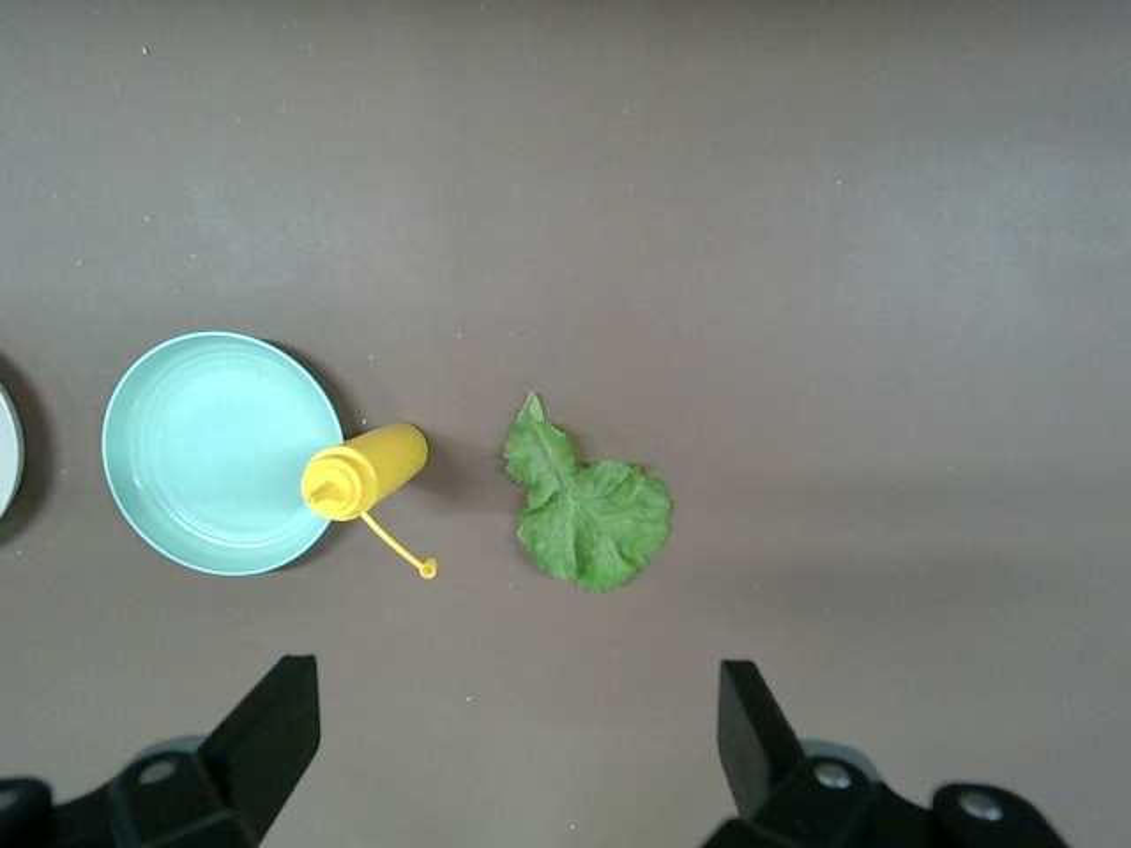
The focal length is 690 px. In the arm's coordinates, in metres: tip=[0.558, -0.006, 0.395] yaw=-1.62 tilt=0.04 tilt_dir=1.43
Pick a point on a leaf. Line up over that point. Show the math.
Leaf: at (594, 522)
Going straight down, the gripper lands at: (572, 447)
Error right in the picture ≈ 0.017 m
Error up in the picture ≈ -0.061 m
Picture right, in the arm's axes = (cos(yaw), sin(yaw)) = (cos(-1.62), sin(-1.62)) = (-0.049, -0.999)
Picture up, in the arm's axes = (-sin(yaw), cos(yaw)) = (0.999, -0.049)
Move = error right × picture right + error up × picture up = 0.017 × (-0.049, -0.999) + (-0.061) × (0.999, -0.049) = (-0.062, -0.014) m
Target = tip + move = (0.558, -0.006) + (-0.062, -0.014) = (0.496, -0.020) m
Distance to move = √((-0.062)² + (-0.014)²) = 0.064 m
Lined up already (within 0.02 m)? 0.064 ≥ 0.02, so no
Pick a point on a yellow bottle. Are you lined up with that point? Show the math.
Yellow bottle: at (350, 476)
Going straight down, the gripper lands at: (572, 447)
Error right in the picture ≈ -0.130 m
Error up in the picture ≈ 0.003 m
Picture right, in the arm's axes = (cos(yaw), sin(yaw)) = (cos(-1.62), sin(-1.62)) = (-0.049, -0.999)
Picture up, in the arm's axes = (-sin(yaw), cos(yaw)) = (0.999, -0.049)
Move = error right × picture right + error up × picture up = -0.130 × (-0.049, -0.999) + 0.003 × (0.999, -0.049) = (0.009, 0.130) m
Target = tip + move = (0.558, -0.006) + (0.009, 0.130) = (0.567, 0.124) m
Distance to move = √(0.009² + 0.130²) = 0.130 m
Lined up (within 0.02 m)? 0.130 ≥ 0.02, so no
